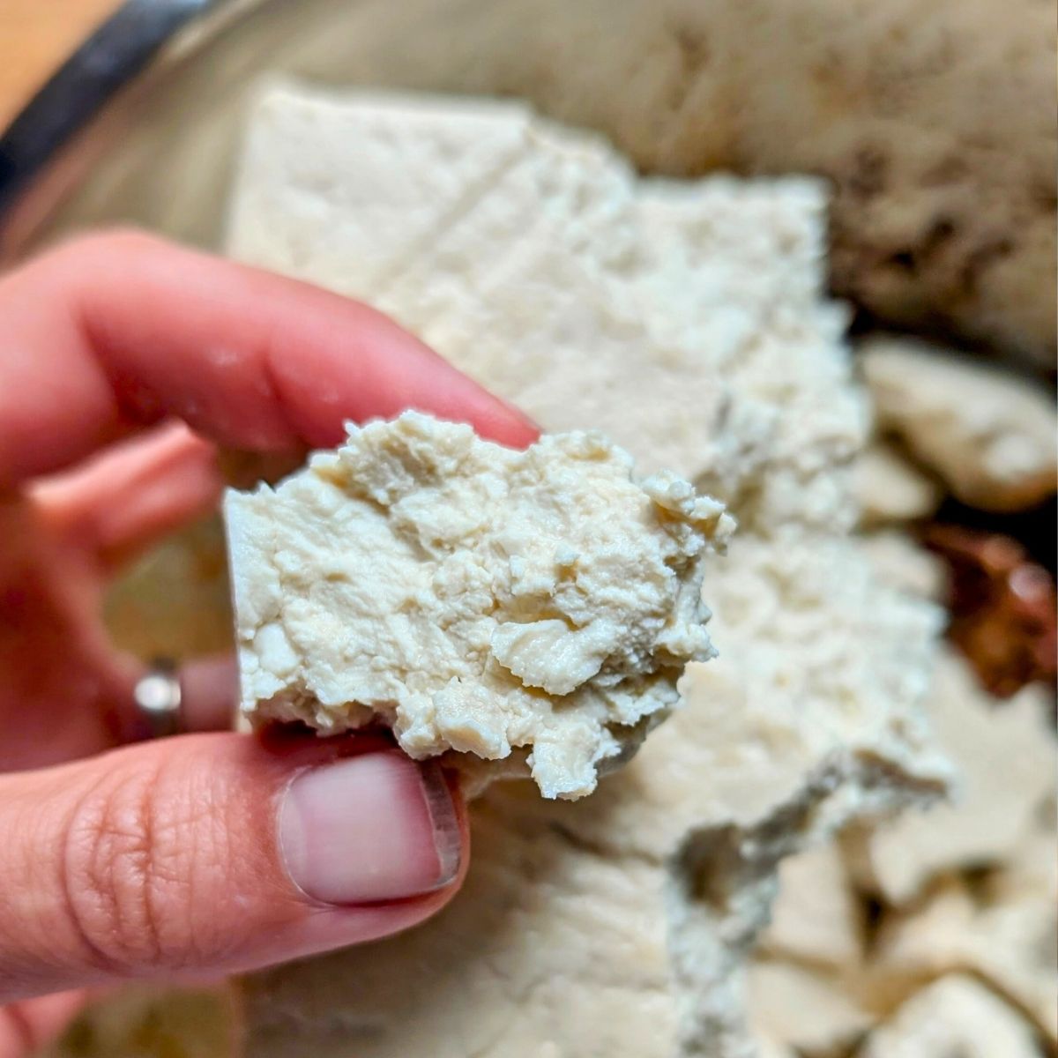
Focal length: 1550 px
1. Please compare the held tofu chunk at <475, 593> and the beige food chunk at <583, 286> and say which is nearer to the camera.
From the camera's viewpoint, the closer of the held tofu chunk at <475, 593> and the beige food chunk at <583, 286> is the held tofu chunk.
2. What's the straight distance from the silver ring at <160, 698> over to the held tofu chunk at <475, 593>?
The held tofu chunk at <475, 593> lies at a distance from the silver ring at <160, 698> of about 78 mm.
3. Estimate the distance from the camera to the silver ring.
The silver ring lies at roughly 182 mm from the camera.
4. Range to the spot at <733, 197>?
From the viewpoint of this photo, the spot at <733, 197> is 183 mm away.
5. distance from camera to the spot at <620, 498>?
The distance from the camera to the spot at <620, 498> is 117 mm.
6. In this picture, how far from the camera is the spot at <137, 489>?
The range from the camera to the spot at <137, 489> is 198 mm.
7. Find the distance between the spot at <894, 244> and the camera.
The spot at <894, 244> appears at a camera distance of 184 mm.
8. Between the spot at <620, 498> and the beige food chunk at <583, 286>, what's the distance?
From the spot at <620, 498> to the beige food chunk at <583, 286> it is 48 mm.
